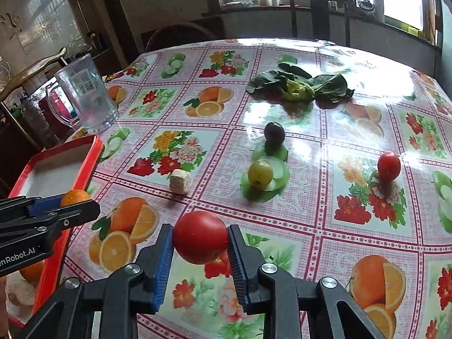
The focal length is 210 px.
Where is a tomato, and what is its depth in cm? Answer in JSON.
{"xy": [199, 233], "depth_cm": 10.7}
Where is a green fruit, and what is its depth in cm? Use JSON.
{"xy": [261, 172], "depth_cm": 18.6}
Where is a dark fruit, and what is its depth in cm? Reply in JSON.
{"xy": [274, 133], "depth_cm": 22.0}
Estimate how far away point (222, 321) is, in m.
0.126
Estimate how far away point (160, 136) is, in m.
0.300
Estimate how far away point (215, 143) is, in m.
0.257
